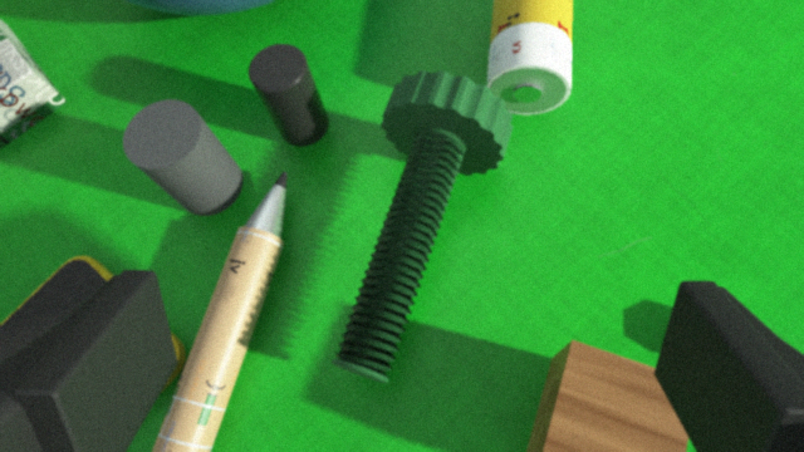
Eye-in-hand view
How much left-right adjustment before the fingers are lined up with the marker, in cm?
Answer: left by 6.6
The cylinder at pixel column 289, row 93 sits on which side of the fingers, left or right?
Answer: left
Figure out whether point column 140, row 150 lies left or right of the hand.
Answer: left
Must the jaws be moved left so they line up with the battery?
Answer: no
